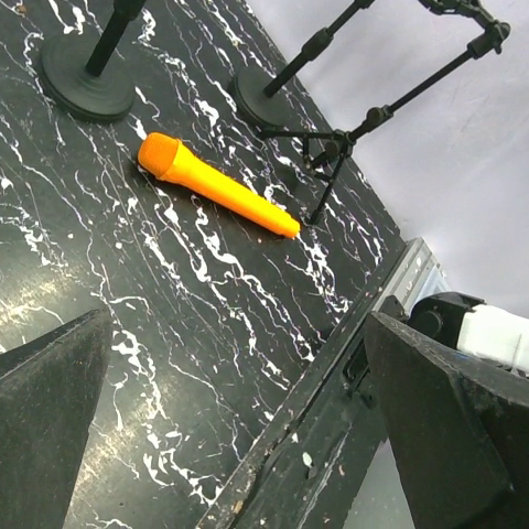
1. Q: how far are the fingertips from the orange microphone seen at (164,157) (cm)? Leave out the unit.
35.8
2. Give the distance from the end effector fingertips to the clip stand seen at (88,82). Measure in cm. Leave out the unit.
42.4
